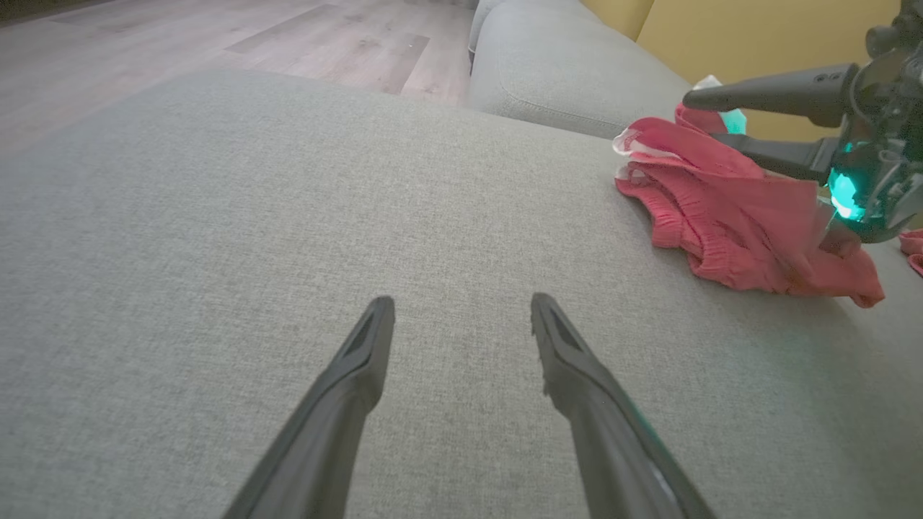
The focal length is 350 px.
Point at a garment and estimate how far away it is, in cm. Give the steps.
Location: (741, 217)
Edge pixels: (707, 278), (779, 177)
Size in the image = √((779 − 707)² + (278 − 177)²) = 124 px
Real size ≈ 7.2 cm
Depth = focal length × real size ÷ size in the image = 350 × 7.2 ÷ 124 = 20.3 cm
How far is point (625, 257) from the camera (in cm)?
24.1
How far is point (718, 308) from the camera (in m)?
0.225
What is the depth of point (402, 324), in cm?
17.9
